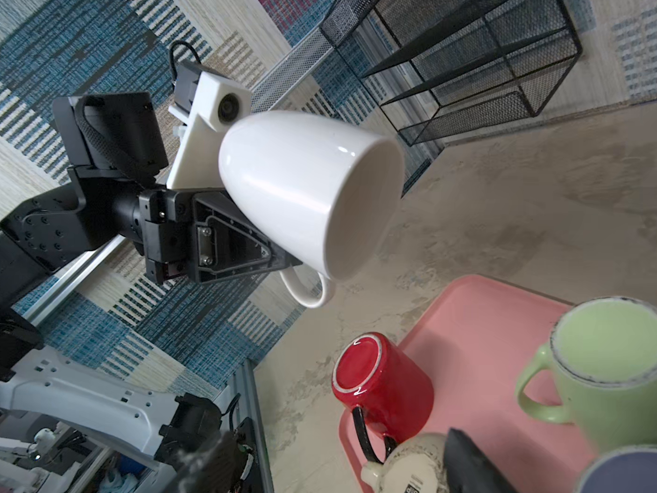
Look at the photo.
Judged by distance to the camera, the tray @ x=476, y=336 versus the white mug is farther.
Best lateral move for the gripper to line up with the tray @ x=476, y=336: right.
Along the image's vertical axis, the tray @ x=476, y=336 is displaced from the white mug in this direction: down.
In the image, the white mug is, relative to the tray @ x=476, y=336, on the left.
